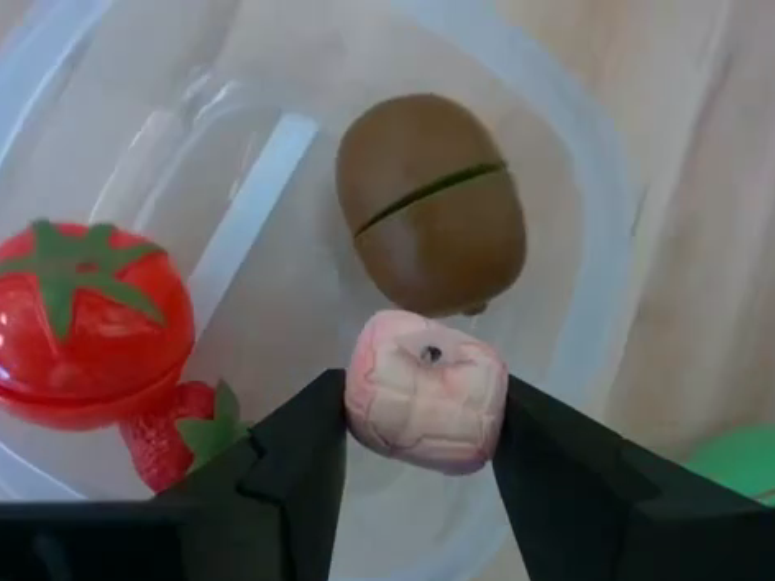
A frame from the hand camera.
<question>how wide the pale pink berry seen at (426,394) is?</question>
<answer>28 mm</answer>
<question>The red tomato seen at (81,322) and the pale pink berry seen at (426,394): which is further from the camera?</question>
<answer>the red tomato</answer>
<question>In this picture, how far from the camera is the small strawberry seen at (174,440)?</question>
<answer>157 mm</answer>
